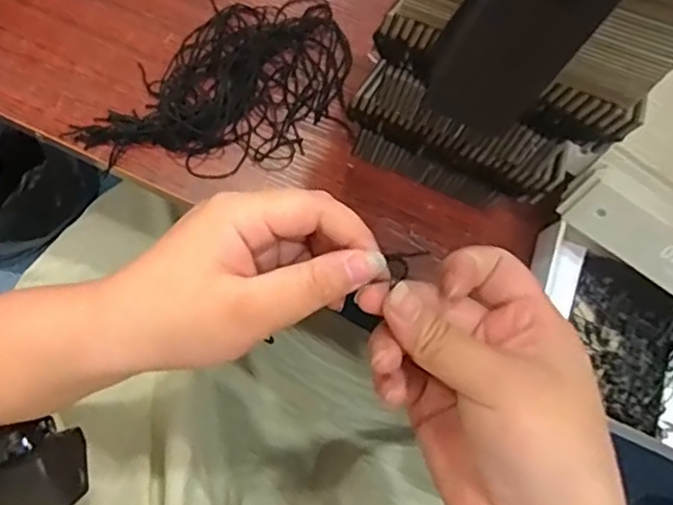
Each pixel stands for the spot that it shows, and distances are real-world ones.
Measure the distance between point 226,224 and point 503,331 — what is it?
0.415 feet

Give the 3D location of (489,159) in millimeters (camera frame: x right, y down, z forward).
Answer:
(78, -52, 346)

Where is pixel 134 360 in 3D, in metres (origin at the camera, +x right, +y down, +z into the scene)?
(-0.082, 0.043, 0.247)

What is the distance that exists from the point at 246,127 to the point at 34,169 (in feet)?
2.12

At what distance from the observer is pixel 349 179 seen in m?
0.40

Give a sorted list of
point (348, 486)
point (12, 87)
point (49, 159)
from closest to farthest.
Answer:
point (12, 87)
point (348, 486)
point (49, 159)

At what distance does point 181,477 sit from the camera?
0.40 meters

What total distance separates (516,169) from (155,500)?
0.963ft

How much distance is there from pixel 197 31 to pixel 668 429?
0.36 metres

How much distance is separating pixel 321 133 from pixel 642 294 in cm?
20.5

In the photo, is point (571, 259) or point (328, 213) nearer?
point (328, 213)

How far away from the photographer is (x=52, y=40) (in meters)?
0.38

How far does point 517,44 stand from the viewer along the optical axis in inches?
8.56

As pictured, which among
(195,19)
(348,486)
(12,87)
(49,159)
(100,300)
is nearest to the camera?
(100,300)

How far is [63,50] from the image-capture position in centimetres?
38.4

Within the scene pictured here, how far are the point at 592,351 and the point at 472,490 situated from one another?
0.16 m

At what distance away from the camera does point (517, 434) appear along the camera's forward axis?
0.25 m

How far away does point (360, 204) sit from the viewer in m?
0.40

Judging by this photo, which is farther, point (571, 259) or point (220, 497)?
point (220, 497)

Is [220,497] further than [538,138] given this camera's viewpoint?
Yes

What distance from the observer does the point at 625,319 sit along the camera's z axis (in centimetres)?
40.4

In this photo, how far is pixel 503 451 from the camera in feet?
0.83

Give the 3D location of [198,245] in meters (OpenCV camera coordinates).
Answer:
(-0.057, -0.003, 0.249)
